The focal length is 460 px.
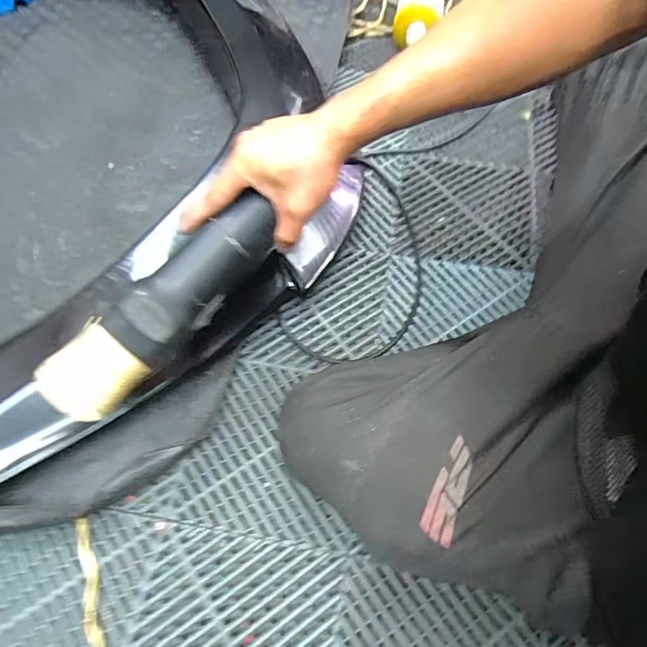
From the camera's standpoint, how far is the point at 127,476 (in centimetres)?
47.9

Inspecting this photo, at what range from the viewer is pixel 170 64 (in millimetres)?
847

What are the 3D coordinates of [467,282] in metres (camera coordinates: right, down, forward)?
(0.199, -0.054, 0.644)

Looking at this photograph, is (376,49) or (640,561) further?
(376,49)

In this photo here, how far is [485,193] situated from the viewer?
0.717 m

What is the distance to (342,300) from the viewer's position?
0.629 meters

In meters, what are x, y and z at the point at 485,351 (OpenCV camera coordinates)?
(0.149, 0.027, 0.424)

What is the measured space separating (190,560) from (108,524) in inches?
3.95

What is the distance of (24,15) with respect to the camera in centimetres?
92.1

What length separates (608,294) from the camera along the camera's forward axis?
41.3cm

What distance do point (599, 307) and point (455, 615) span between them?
1.076 feet

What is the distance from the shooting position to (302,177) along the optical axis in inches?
15.44

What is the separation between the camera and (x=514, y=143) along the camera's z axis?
768 mm

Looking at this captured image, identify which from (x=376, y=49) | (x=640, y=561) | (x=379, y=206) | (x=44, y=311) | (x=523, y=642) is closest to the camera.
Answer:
(x=640, y=561)

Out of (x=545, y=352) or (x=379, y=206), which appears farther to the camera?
(x=379, y=206)

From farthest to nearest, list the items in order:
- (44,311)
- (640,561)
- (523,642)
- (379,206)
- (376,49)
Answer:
(376,49)
(379,206)
(44,311)
(523,642)
(640,561)

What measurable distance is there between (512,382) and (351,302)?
10.64 inches

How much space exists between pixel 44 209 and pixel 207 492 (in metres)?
0.486

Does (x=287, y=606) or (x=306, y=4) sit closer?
(x=287, y=606)

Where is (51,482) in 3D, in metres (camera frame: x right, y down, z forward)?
(-0.297, 0.175, 0.492)

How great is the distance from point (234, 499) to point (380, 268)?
1.179 feet

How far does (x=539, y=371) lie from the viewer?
40.2 centimetres

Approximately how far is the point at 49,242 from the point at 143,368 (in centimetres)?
38.1
